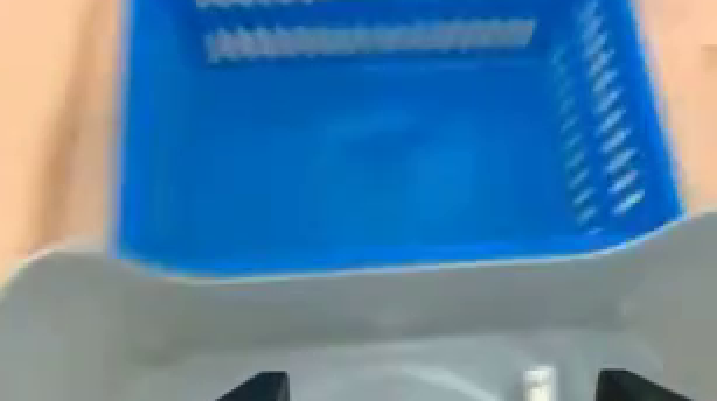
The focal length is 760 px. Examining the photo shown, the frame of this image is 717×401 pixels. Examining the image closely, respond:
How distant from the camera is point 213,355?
228 mm

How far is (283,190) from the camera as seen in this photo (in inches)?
10.00

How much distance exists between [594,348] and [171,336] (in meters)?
0.130

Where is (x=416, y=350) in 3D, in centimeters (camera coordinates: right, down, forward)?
(1.8, 4.7, 23.3)

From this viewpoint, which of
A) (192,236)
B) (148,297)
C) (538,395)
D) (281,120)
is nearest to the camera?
(148,297)

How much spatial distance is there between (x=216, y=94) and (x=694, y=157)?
169 millimetres

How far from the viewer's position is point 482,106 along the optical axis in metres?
0.269

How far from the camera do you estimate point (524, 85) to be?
27.3cm

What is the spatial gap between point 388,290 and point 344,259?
0.019m

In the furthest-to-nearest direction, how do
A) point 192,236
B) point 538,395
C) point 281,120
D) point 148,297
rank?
point 281,120 > point 192,236 > point 538,395 > point 148,297

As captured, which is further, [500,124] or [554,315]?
[500,124]

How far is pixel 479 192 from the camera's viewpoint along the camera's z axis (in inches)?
9.99

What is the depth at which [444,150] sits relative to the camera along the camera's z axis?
10.27 inches

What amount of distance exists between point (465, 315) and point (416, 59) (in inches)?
3.94

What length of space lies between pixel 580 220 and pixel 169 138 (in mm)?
134

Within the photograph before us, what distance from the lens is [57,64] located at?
10.87 inches

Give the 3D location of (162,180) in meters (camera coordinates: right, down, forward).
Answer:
(-0.055, -0.005, 0.215)

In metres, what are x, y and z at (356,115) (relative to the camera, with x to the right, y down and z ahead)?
(-0.001, -0.029, 0.267)

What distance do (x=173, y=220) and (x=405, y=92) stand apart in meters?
0.095

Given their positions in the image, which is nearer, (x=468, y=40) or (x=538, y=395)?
(x=538, y=395)

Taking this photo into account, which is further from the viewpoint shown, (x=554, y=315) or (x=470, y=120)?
(x=470, y=120)

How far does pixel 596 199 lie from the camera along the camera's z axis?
0.791 feet

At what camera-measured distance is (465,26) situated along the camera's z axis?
267 mm
